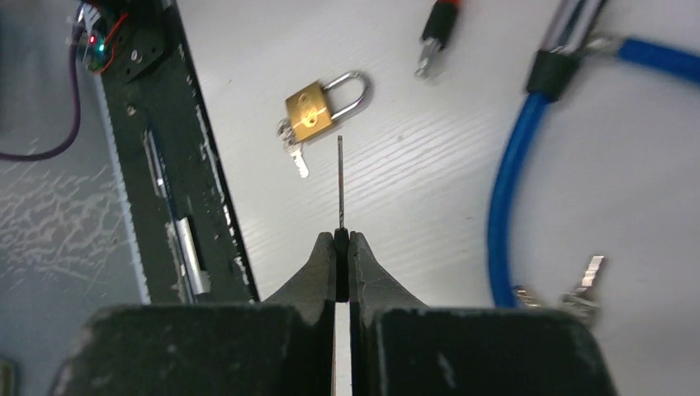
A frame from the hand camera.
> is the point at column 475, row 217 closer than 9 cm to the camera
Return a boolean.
False
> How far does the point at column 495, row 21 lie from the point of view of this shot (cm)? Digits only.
22.1
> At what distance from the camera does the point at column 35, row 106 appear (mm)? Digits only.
446
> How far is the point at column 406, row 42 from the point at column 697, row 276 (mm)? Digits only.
209
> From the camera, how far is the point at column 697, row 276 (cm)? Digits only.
17.4
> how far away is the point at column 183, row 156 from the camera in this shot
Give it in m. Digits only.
0.328
